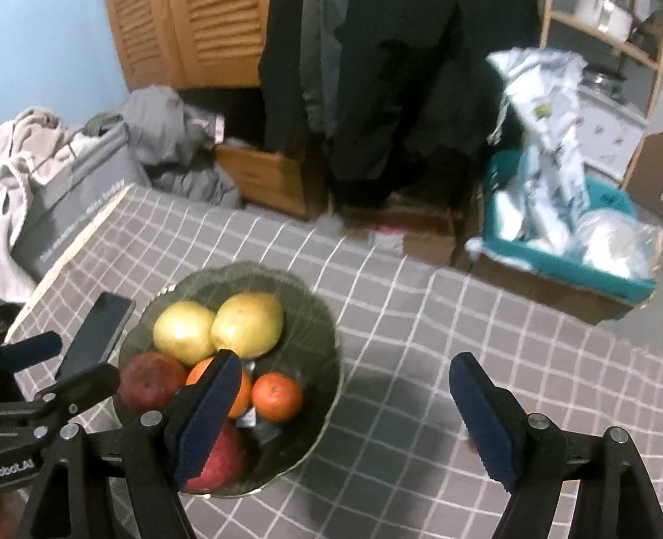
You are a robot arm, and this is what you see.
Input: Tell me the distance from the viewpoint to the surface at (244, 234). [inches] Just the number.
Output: 16.1
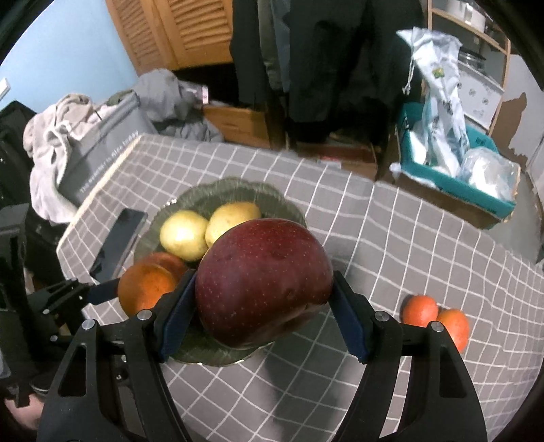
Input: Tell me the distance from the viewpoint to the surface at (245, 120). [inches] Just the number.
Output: 29.8
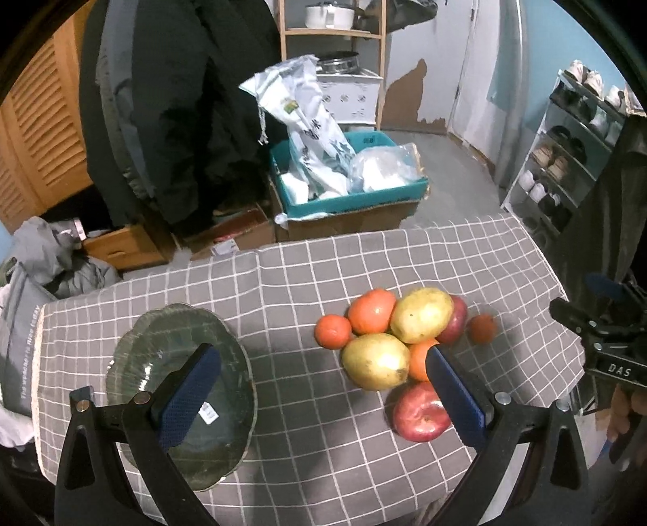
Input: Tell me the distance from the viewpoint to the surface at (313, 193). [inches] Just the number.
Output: 22.3
